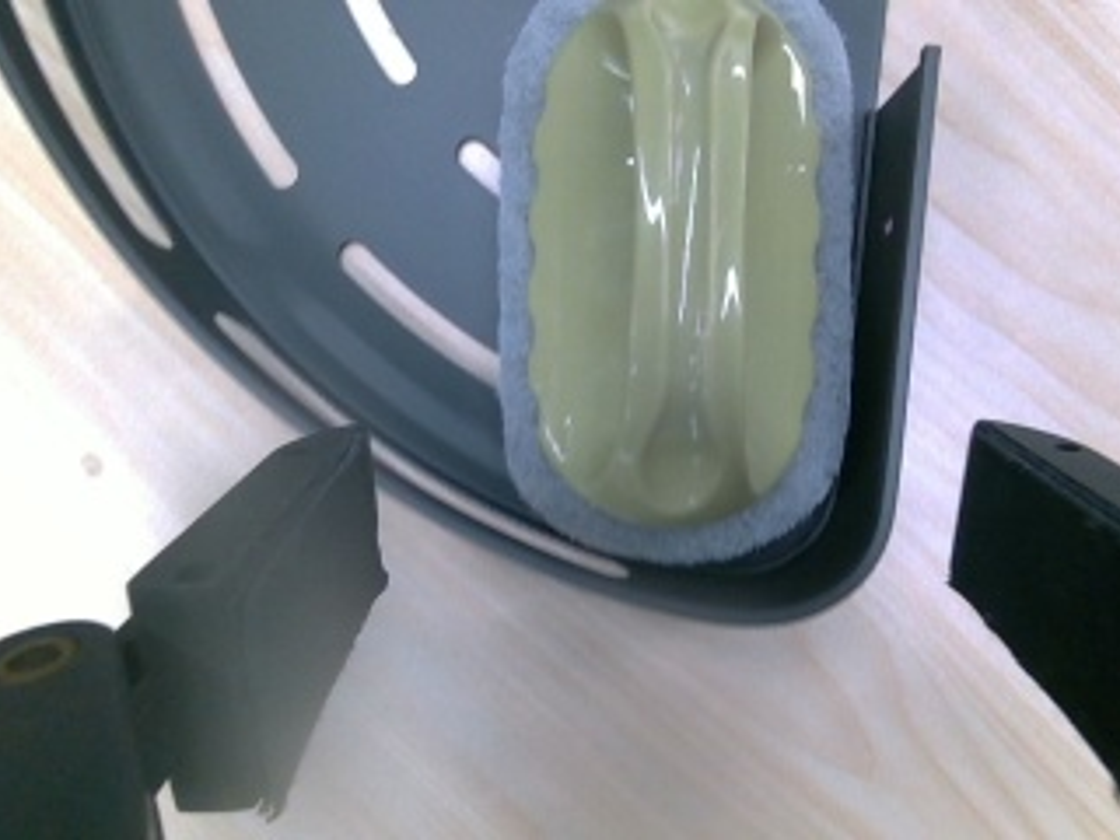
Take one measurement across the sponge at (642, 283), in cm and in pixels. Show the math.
True size ≈ 7.8 cm
Edge pixels: (502, 283), (848, 283)
Size in the image = 848 − 502 = 346 px
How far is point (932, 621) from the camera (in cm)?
20.0
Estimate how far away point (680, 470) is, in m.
0.15
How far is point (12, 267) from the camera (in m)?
0.20
